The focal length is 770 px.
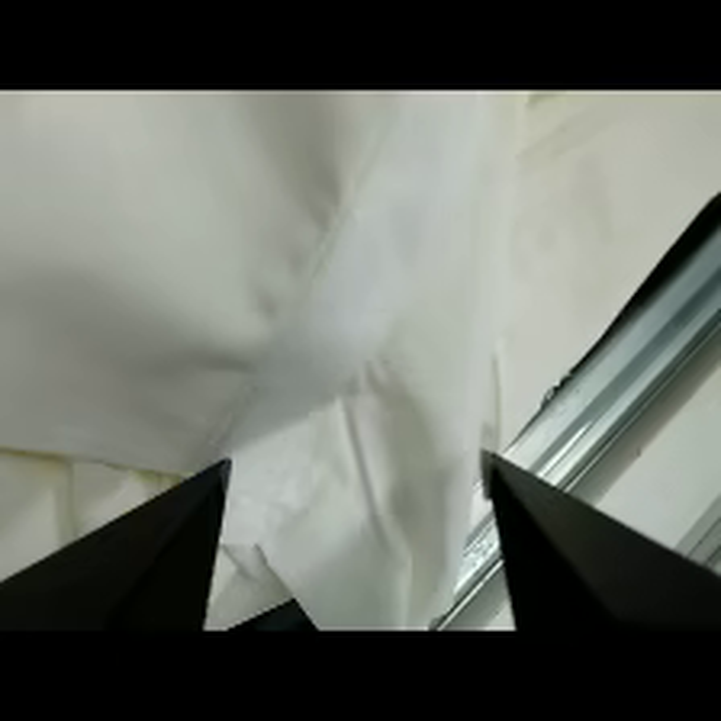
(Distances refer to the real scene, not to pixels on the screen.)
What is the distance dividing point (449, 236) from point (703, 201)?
118mm

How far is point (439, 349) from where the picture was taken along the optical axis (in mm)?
247

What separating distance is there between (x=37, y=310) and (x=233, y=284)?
0.05 m

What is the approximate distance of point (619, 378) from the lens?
0.983ft

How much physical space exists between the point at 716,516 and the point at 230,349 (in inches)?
9.99

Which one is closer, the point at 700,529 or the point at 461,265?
the point at 461,265

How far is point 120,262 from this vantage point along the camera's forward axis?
0.624ft

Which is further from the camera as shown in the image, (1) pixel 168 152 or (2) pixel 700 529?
(2) pixel 700 529

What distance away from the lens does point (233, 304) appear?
0.21 m

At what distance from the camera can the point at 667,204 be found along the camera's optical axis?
284 millimetres

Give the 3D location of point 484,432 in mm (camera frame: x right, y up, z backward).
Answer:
(51, -22, -269)

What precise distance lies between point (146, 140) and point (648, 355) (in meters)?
0.21

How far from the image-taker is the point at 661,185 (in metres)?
0.28

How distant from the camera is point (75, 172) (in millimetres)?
181

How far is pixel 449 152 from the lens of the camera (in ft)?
0.76

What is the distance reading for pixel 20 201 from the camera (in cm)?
17.7

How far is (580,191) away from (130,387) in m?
0.16

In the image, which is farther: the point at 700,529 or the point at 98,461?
the point at 700,529

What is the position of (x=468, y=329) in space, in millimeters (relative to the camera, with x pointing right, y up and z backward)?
(43, 13, -251)

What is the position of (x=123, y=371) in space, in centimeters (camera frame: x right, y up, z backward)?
(-5.5, 0.0, -19.9)

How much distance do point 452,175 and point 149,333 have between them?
0.338 ft
